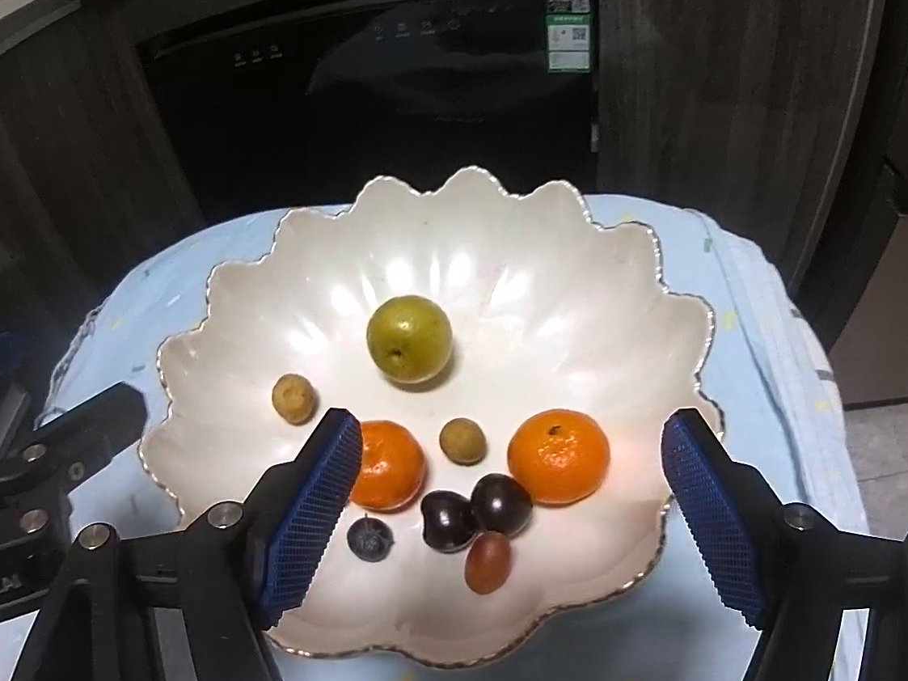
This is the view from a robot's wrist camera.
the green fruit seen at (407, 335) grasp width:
0.046 m.
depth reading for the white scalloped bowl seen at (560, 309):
0.295 m.
